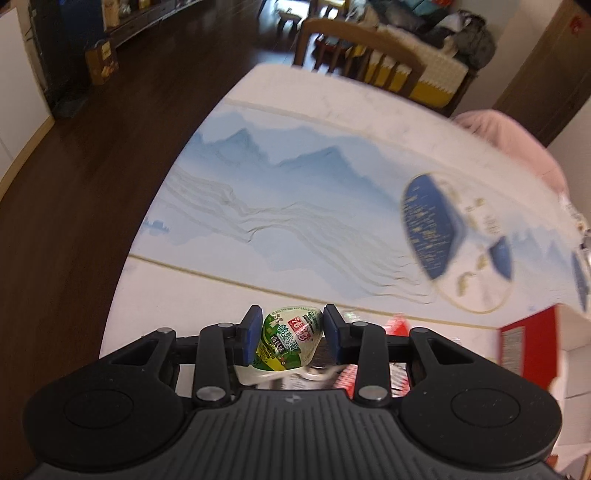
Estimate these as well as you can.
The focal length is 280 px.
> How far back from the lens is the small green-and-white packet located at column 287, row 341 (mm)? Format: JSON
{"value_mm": 132}
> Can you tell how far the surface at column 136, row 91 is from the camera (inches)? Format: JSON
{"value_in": 56.1}
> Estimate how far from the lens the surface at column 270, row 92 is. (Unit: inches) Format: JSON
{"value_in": 17.0}
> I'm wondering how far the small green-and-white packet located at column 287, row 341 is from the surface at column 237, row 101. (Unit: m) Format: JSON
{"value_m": 0.403}
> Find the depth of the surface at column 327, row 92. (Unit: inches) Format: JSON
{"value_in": 18.2}
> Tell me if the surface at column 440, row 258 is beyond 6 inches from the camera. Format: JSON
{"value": true}
